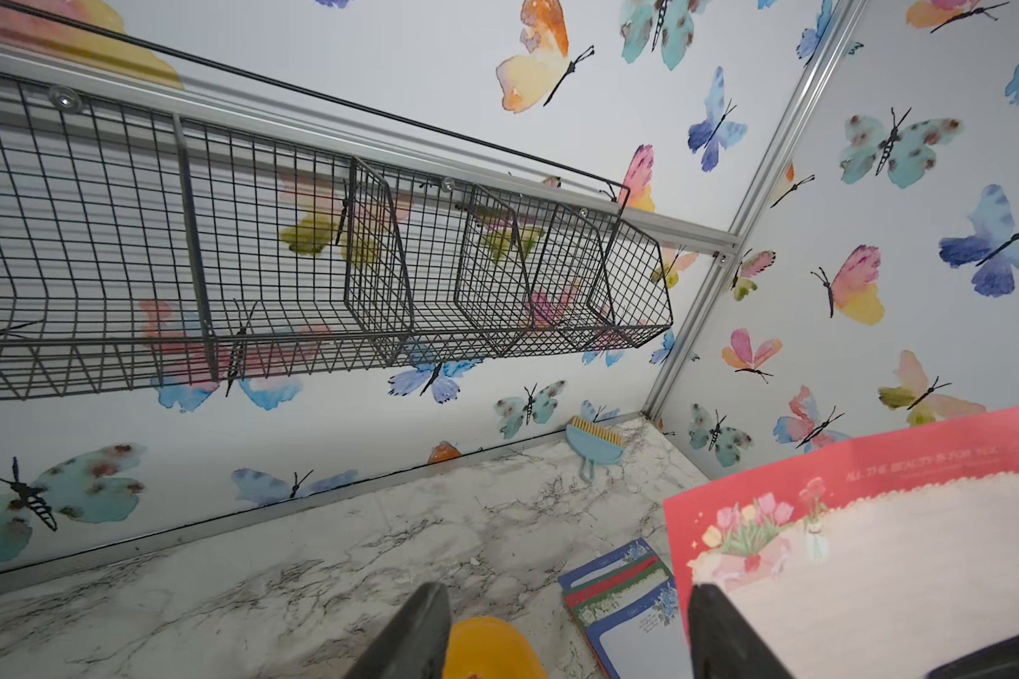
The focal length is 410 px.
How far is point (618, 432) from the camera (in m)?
0.862
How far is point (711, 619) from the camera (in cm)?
7.7
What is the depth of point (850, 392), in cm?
70.6
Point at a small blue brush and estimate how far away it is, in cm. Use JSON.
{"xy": [598, 443], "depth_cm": 79.3}
